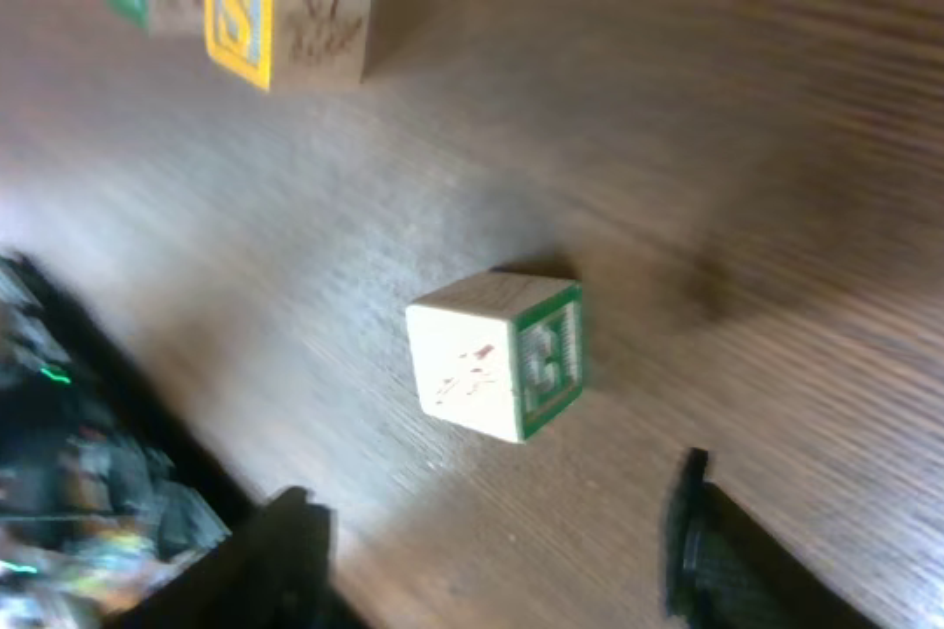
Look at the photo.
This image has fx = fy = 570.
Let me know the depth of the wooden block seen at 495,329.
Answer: 12.0 centimeters
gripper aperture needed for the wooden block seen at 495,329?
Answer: 4.3 centimeters
